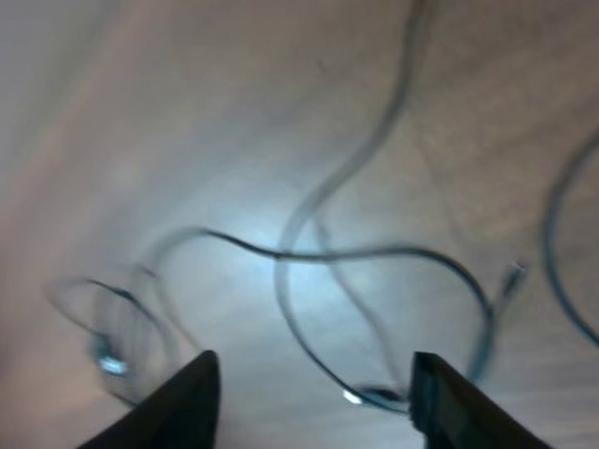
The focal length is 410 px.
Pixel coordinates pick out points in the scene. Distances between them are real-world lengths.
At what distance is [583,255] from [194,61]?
35.9 cm

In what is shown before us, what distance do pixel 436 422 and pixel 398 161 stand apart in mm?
221

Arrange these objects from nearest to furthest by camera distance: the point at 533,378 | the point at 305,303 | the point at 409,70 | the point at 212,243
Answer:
1. the point at 533,378
2. the point at 409,70
3. the point at 305,303
4. the point at 212,243

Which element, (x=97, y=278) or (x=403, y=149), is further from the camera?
(x=97, y=278)

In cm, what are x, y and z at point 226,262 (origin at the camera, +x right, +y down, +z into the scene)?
(-6.9, 3.6, 38.9)

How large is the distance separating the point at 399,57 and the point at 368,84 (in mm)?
28

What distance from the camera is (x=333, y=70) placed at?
12.00 inches

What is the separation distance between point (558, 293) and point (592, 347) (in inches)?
1.35

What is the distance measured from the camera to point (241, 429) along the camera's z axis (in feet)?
1.299

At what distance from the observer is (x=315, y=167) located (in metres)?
0.322

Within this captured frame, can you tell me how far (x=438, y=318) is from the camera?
273 millimetres

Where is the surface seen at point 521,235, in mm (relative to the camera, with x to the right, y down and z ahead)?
(135, 6, 238)

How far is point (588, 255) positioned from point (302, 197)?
0.657ft

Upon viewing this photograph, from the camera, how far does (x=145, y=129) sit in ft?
1.466

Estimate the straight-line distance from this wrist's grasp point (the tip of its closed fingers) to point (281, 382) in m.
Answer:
0.287

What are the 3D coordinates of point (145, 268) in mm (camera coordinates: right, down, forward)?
(-174, 50, 467)

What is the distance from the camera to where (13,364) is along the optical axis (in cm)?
71.9

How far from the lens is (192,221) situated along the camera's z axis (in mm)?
413

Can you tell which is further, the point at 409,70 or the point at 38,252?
the point at 38,252

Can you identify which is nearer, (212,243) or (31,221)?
(212,243)

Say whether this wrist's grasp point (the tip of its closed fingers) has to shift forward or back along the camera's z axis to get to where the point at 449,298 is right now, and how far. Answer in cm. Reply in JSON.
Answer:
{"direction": "forward", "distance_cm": 17.2}

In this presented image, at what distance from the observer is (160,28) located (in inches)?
16.50

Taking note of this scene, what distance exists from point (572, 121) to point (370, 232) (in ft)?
0.472

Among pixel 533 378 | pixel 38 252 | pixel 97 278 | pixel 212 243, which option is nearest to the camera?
pixel 533 378

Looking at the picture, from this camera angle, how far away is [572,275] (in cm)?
22.4

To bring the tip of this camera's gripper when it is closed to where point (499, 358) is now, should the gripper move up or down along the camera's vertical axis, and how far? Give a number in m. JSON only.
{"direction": "down", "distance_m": 0.051}

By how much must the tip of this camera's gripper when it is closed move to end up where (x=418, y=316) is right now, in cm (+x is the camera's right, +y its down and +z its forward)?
(7.9, 3.0, 18.6)
